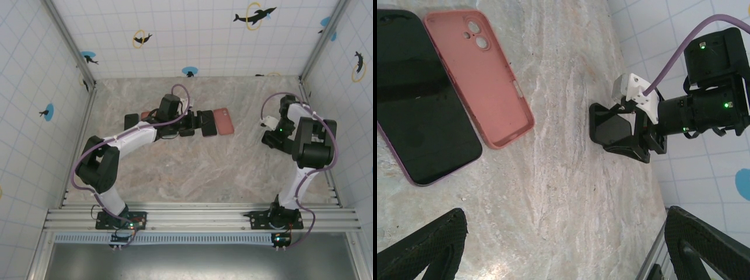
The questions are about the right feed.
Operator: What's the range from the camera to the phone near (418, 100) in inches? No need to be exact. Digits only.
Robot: 8
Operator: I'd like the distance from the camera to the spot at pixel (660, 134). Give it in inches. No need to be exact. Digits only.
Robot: 14
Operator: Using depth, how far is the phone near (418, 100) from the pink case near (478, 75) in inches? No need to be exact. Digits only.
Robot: 3
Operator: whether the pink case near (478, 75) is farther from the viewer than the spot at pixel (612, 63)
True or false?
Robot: False.
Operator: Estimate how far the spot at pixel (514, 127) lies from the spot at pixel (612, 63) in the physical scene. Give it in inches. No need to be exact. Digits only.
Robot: 13
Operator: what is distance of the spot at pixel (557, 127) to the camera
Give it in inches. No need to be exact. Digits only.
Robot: 13
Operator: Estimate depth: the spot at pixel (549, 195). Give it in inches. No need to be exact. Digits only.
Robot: 12
